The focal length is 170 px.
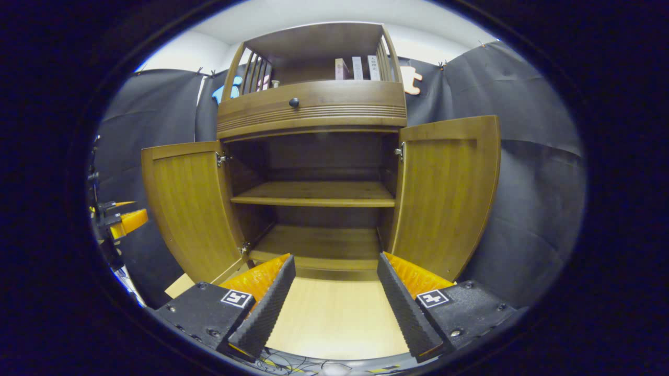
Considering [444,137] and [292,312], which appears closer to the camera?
[444,137]

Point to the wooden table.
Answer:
[334, 318]

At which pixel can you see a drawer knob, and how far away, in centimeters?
[293,102], 36.4 centimeters

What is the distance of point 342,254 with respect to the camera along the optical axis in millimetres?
630

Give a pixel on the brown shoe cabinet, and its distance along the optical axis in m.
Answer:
(313, 107), 0.378 m

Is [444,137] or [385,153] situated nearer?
[444,137]

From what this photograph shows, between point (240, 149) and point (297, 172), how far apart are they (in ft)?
1.045

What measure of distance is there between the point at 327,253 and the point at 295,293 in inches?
9.09

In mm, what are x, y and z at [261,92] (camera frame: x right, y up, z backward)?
(-217, 331, -369)

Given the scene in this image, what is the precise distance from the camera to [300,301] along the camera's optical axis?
461 mm

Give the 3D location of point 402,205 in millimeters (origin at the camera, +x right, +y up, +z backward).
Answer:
(176, -41, -416)

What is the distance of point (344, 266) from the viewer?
0.552 meters

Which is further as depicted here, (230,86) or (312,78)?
(312,78)

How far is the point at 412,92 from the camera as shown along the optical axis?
828 mm

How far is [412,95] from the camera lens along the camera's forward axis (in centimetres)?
83.5

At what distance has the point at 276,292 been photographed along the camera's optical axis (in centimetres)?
8.9

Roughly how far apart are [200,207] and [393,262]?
51.2cm

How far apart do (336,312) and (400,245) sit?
33.6 cm

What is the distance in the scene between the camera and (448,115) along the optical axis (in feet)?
2.811

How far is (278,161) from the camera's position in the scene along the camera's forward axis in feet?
2.578
